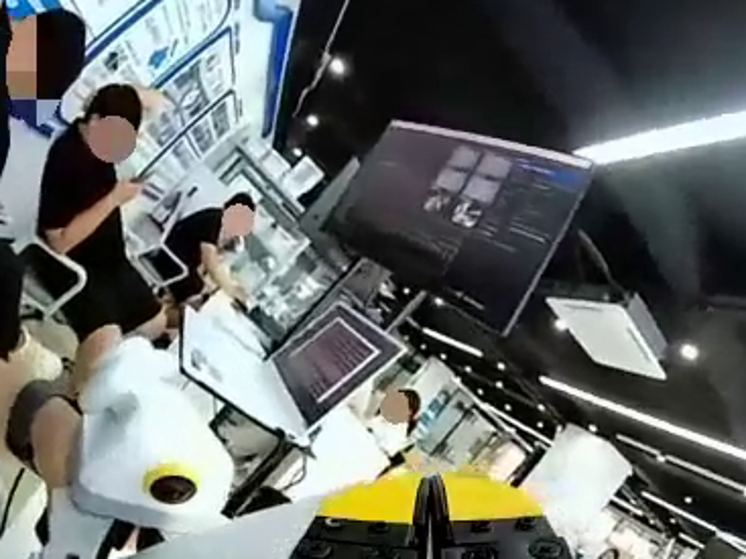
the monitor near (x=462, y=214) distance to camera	33 inches
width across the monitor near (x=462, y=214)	14 inches
